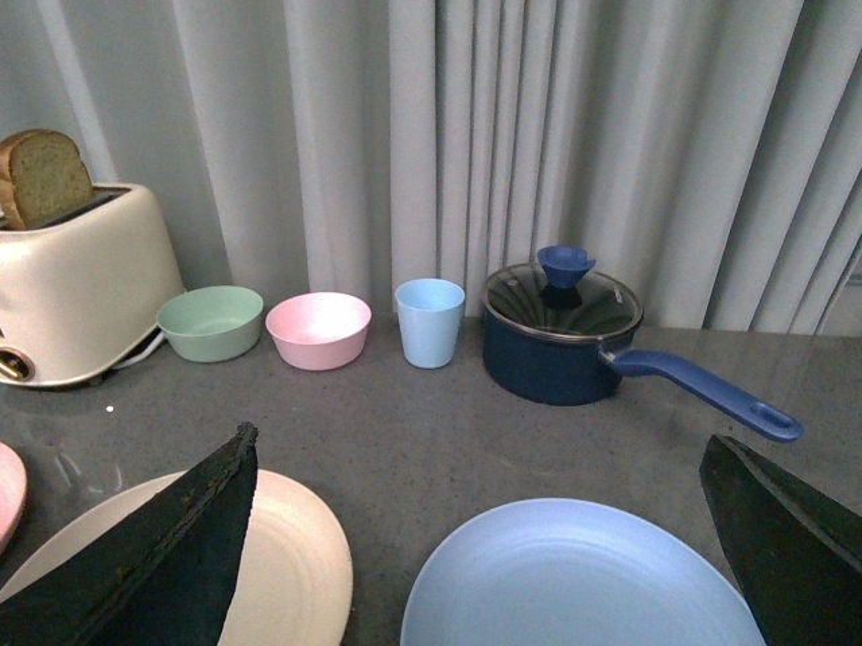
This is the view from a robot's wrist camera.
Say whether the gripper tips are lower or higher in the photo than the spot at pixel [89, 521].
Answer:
Higher.
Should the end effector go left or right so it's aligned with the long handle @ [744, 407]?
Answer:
Right.
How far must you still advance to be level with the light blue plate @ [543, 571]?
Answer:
16.5 centimetres.
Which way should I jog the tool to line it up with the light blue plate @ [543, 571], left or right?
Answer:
Right.
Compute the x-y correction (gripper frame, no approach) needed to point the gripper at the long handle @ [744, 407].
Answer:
Right 23.5 centimetres, then down 19.1 centimetres.
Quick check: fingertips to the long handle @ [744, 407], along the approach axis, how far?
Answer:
25.4 centimetres.
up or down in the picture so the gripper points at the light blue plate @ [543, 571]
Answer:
Down.
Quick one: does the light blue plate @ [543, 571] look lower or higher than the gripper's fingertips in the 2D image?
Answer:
Lower.
